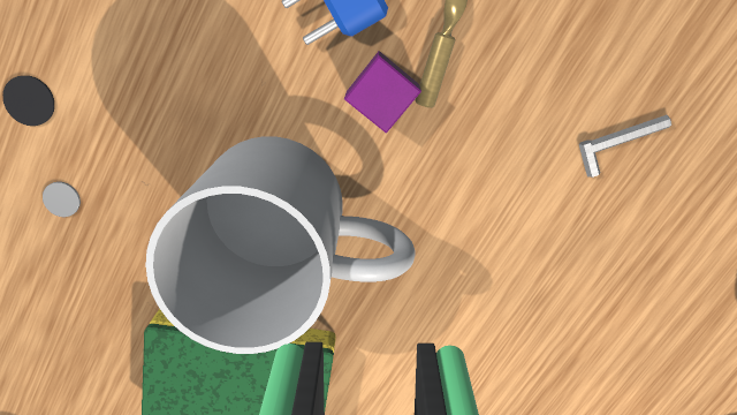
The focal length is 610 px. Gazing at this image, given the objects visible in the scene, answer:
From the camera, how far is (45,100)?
12.26 inches

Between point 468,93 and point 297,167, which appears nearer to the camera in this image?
point 297,167

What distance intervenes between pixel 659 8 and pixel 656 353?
0.192 m

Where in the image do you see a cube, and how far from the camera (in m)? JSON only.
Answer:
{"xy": [382, 92], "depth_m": 0.283}

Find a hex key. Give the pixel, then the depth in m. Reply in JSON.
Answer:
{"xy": [617, 140], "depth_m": 0.308}

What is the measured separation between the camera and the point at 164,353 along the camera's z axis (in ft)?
1.093

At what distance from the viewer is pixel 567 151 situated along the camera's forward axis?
1.040 feet

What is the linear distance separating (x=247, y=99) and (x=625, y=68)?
0.620 feet

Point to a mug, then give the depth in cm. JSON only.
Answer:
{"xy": [259, 250], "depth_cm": 33.5}

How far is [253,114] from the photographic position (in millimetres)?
314

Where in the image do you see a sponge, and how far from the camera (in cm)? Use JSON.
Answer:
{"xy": [210, 374], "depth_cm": 33.7}

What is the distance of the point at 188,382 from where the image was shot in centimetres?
33.9

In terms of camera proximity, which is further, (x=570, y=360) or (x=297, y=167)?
(x=570, y=360)

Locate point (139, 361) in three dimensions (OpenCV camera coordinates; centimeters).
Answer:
(-13.6, 9.1, 36.4)

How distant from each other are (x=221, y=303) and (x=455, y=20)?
172mm

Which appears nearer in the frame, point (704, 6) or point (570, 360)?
point (704, 6)

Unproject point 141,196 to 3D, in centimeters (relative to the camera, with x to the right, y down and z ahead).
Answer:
(-12.2, -0.6, 33.0)

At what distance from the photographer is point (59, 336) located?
14.16 inches

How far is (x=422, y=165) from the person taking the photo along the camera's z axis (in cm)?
32.1

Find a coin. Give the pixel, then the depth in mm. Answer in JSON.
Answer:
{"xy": [61, 198], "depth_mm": 329}

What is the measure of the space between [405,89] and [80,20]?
16.3 centimetres

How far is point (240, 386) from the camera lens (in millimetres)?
339
